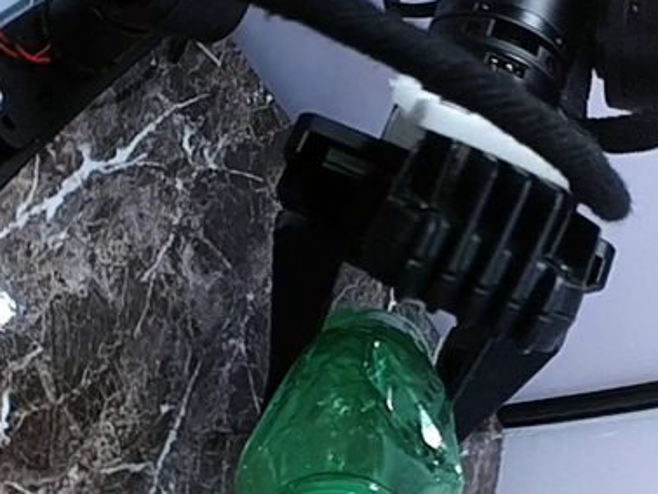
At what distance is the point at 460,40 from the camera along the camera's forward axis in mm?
176

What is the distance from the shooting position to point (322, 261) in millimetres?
168

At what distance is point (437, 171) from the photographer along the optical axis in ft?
0.299

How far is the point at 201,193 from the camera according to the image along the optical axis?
0.448 meters

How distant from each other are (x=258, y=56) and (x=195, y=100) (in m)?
0.126

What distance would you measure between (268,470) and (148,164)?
339mm

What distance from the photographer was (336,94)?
0.573 m

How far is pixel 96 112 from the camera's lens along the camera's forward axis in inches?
15.02

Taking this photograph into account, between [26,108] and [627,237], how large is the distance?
1.930 ft

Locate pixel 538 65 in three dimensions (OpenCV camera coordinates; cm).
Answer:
(6.5, -5.6, 17.1)

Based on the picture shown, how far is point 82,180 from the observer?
36.2cm

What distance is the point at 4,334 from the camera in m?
0.295

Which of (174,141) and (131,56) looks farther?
(174,141)

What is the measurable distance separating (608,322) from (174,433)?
0.561 m

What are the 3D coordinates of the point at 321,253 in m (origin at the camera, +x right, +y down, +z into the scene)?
(-0.002, 0.002, 0.168)

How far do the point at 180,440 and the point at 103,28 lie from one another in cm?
26.8

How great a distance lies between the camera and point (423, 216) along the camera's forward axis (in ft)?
0.293

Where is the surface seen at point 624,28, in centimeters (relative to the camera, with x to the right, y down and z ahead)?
(9.0, -6.7, 15.9)

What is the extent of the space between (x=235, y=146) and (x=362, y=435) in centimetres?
40.6

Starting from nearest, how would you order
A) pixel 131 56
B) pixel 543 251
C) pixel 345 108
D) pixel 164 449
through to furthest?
pixel 543 251 → pixel 164 449 → pixel 131 56 → pixel 345 108

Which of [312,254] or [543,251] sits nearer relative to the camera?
[543,251]

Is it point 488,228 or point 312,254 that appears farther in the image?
point 312,254

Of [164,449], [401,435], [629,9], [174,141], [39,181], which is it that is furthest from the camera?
[174,141]
